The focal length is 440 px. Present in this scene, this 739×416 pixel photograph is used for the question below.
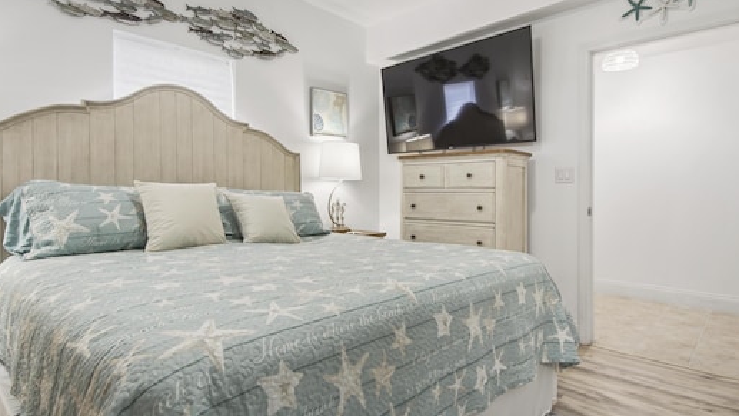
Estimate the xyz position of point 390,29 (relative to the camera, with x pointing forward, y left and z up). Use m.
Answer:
(4.07, -0.20, 1.69)

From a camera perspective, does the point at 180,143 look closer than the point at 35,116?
No

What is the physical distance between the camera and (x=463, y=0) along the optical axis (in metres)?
3.52

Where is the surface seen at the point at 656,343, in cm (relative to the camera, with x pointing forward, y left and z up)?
(304, -197, -93)

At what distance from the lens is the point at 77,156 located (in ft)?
7.94

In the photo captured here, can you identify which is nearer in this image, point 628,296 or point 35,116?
point 35,116

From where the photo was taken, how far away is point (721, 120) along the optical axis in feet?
12.6

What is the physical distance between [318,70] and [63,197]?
232 cm

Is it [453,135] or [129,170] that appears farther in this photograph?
[453,135]

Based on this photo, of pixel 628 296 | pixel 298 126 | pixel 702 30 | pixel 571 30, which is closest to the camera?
pixel 702 30

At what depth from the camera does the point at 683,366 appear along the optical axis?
8.69 feet

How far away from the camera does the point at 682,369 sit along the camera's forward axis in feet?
8.55

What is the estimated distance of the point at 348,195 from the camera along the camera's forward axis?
4.08m

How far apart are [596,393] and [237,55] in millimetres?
3137

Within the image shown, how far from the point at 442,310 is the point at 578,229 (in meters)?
2.12

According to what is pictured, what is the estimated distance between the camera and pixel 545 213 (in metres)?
3.24

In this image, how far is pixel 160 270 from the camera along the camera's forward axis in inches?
62.2

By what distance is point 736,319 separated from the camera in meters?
3.60

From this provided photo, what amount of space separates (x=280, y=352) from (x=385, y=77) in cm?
360

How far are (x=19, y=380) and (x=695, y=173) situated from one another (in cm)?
490

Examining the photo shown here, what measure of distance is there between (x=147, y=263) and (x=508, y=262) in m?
1.45

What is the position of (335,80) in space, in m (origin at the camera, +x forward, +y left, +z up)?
(3.96, 0.31, 1.16)

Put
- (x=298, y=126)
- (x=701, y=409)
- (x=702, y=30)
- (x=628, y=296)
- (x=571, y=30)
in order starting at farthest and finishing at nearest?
(x=628, y=296) > (x=298, y=126) > (x=571, y=30) > (x=702, y=30) > (x=701, y=409)
